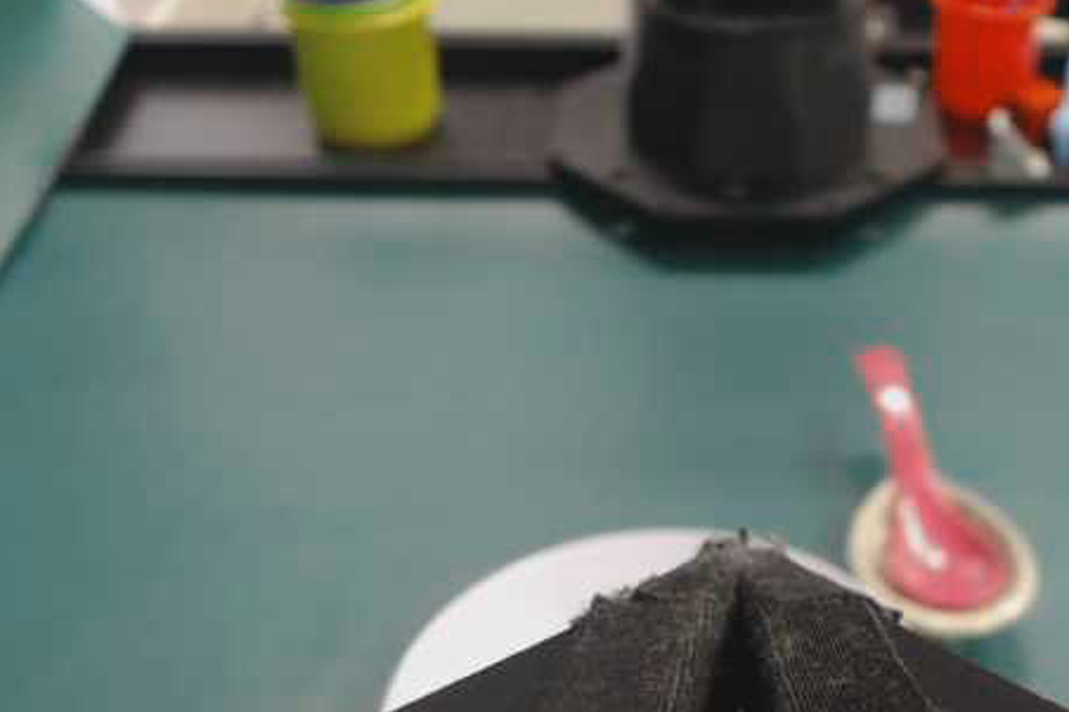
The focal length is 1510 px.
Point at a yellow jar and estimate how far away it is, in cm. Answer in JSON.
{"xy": [365, 60], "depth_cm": 85.4}
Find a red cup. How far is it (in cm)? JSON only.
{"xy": [987, 43], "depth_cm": 90.3}
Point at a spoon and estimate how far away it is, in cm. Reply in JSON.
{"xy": [916, 495], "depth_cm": 57.3}
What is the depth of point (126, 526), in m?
0.61
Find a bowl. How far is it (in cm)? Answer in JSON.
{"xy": [980, 597], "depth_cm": 54.6}
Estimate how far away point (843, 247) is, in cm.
83.1
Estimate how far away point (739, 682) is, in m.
0.12
